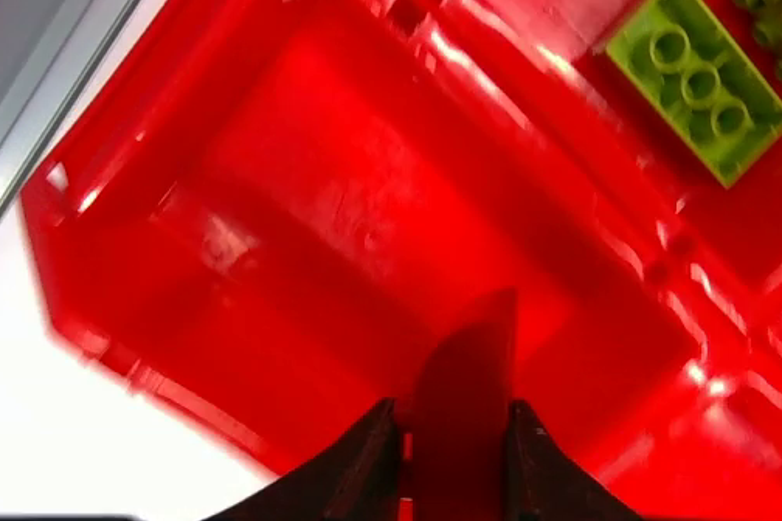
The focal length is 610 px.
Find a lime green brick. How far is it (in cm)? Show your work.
Position in the image: (672, 48)
Edges: (640, 10), (764, 150)
Size in pixels = √((764 − 640)² + (150 − 10)²) = 187 px
Physical size ≈ 6.2 cm
Depth = focal length × physical size ÷ size in pixels = 610 × 6.2 ÷ 187 = 20.2 cm
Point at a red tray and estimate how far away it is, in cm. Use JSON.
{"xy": [335, 152], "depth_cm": 21.1}
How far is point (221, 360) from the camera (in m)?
0.183
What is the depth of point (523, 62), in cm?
13.9
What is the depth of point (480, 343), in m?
0.126
